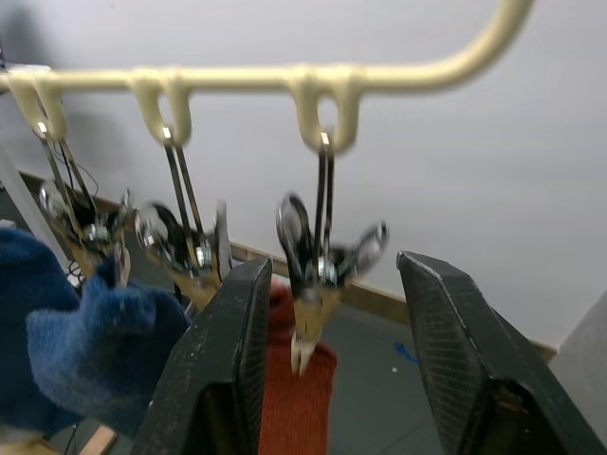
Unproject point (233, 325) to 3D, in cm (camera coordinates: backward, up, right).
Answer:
(-7.0, -1.9, -1.3)

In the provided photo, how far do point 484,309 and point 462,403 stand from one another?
1.8 centimetres

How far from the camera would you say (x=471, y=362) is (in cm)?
6.4

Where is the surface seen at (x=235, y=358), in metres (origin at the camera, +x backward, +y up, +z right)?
(-0.064, -0.023, -0.012)

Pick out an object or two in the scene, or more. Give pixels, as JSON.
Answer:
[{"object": "empty clip", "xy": [317, 276]}]

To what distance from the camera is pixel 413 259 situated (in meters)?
0.095

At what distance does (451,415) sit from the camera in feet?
0.235

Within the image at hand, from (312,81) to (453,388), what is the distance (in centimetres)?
10.9

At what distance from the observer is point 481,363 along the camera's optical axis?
0.062m

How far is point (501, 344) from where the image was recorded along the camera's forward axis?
0.211 feet

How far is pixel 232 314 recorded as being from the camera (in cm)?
7.3

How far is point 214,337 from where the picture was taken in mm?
68

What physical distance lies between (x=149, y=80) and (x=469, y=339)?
15.6 cm

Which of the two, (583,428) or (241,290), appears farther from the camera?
(241,290)

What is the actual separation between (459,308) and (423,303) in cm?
1.7

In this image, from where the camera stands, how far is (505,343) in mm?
65
